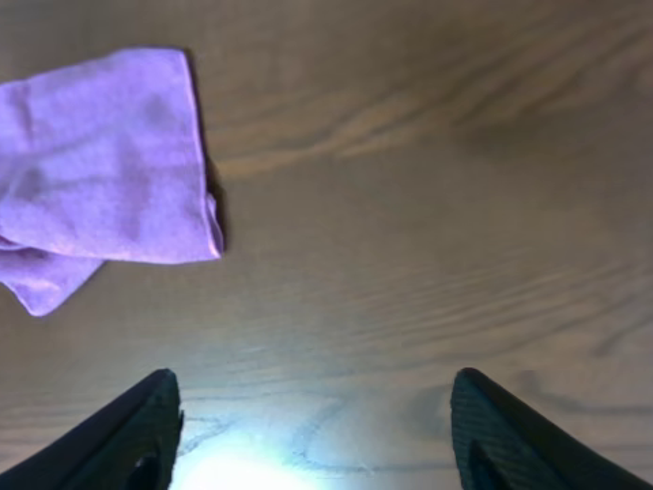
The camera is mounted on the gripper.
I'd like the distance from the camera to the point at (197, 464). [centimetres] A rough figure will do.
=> 32 centimetres
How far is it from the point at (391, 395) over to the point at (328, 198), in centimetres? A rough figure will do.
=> 15 centimetres
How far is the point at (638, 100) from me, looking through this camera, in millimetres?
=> 318 millimetres
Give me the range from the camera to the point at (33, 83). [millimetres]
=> 370 millimetres
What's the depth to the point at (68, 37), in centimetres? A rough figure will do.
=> 37 centimetres
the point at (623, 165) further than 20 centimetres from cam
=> yes
